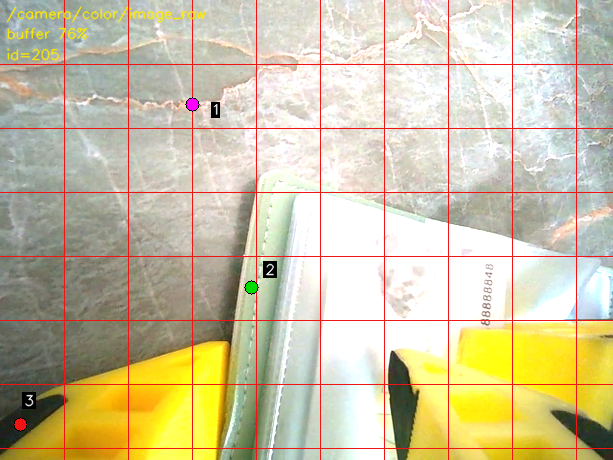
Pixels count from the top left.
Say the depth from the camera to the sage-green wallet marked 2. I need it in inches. About 3.7 in
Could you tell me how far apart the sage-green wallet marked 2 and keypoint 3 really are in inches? About 2.0 in
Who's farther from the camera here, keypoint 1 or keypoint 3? Keypoint 1
